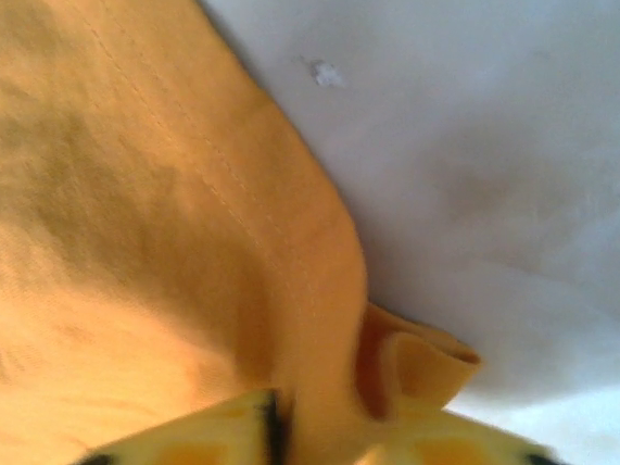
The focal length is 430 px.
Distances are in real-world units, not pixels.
Question: How long would a straight line from pixel (109, 434) to pixel (266, 311) be? Tell me briefly.
Answer: My estimate is 0.081 metres.

Question: How long would a straight line from pixel (402, 98) to pixel (291, 373) be? Tell me briefly.
Answer: My estimate is 0.056 metres.

Question: How long would a straight line from pixel (332, 153) to pixel (167, 374) be? Tell me briefly.
Answer: My estimate is 0.072 metres.

Question: Distance of pixel (167, 374) from the lens? Tell me briefly.
Answer: Close to 0.109 metres.

Question: Looking at this photo, would you say pixel (109, 434) is nearer to the camera than pixel (291, 373)?
Answer: no

Question: At what distance from the camera does pixel (332, 153) appear? Tell me briefly.
Answer: Looks like 0.078 metres.

Question: What's the range from the camera to pixel (402, 98)? Tell me briefly.
Answer: 0.070 metres from the camera.

